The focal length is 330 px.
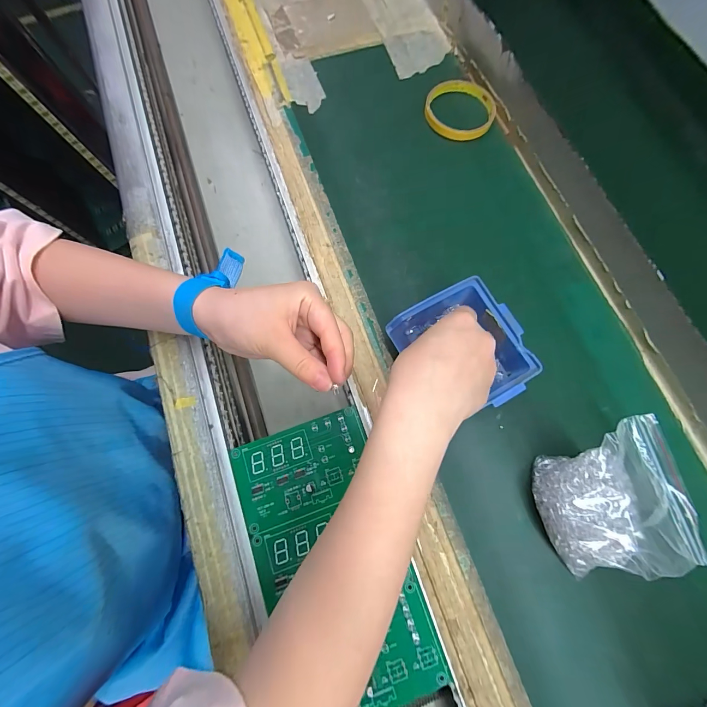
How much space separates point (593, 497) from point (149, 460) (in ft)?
1.197

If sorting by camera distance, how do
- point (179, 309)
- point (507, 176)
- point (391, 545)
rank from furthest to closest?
point (507, 176), point (179, 309), point (391, 545)

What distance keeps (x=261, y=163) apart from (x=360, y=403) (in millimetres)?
429

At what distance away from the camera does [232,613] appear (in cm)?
27.4

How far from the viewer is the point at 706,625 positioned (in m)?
0.268

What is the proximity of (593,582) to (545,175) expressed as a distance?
39.1 cm

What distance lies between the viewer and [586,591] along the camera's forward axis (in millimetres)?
275

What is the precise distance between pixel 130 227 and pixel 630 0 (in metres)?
2.033

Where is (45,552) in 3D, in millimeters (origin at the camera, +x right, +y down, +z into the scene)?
(-170, 110, 186)

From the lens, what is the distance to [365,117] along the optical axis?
0.374m

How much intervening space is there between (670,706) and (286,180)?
1.890 feet

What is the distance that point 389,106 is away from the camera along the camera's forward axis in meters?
0.377

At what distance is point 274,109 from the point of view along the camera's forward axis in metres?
0.387

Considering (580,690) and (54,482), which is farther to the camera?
(580,690)

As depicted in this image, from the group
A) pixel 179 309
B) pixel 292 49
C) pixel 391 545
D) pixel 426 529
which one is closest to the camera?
pixel 391 545

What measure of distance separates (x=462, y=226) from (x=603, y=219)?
0.128m

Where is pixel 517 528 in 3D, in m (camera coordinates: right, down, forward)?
(0.141, 0.149, 0.287)

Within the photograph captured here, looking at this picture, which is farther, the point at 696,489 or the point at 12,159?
the point at 12,159

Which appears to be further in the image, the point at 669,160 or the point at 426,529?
the point at 669,160

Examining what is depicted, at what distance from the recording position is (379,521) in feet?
0.628

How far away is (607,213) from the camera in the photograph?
30.2cm

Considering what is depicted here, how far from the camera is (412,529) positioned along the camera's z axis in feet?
0.648

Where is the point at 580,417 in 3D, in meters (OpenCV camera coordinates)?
(0.213, 0.059, 0.309)
